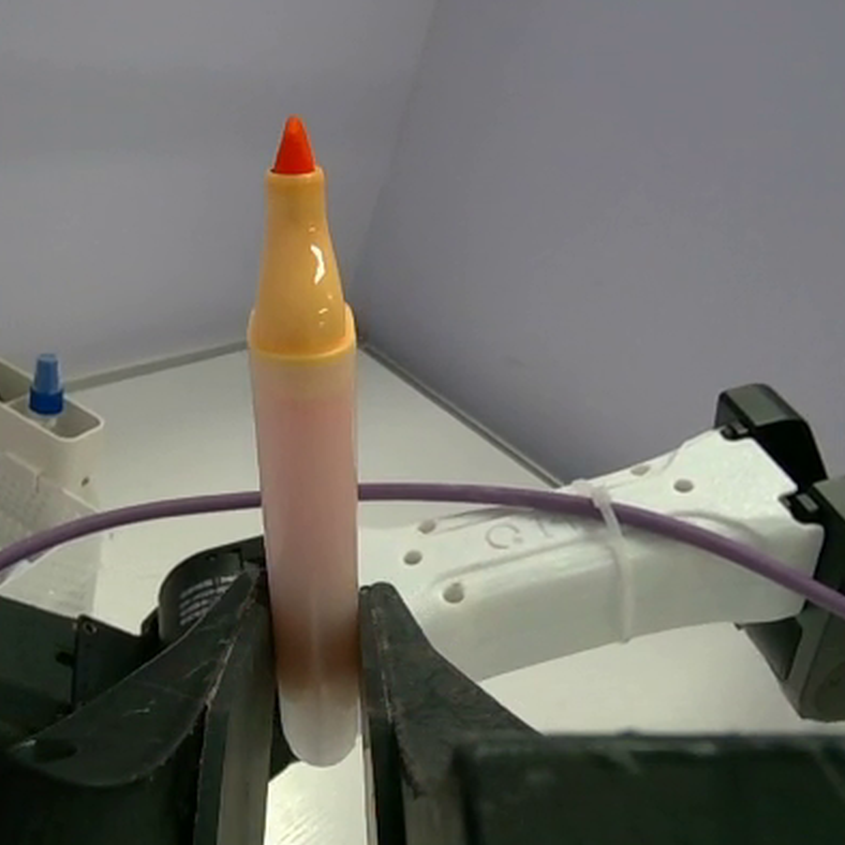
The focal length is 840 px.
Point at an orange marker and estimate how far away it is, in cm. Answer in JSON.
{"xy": [305, 451], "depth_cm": 11.1}
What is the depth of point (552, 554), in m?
0.300
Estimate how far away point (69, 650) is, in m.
0.302
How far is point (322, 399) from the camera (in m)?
0.107
